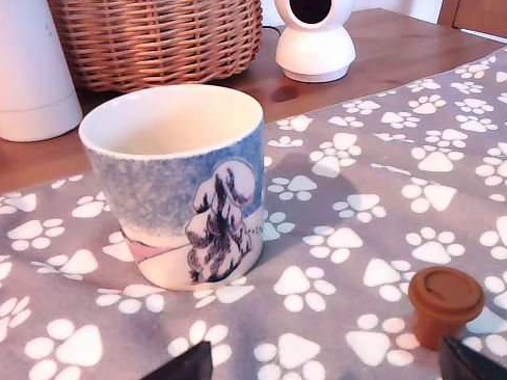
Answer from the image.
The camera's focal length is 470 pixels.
Prompt: Suppose the right side of the image were blacked out. Would the blue cup located at (177, 182) be hidden?
Response: No.

Prompt: If the capsule located at (445, 304) were slid straight up to the top edge of the photo, would it still be in the right half?
Response: Yes.

Prompt: In a horizontally flipped copy of this photo, is the capsule located at (445, 304) to the right or left of the blue cup located at (177, 182)?
Response: Left.

Prompt: A snug case is made for the capsule located at (445, 304) and another for the blue cup located at (177, 182). Which case should the gripper reach for to store the blue cup located at (177, 182), the bigger box or the smaller box?
Response: The bigger box.

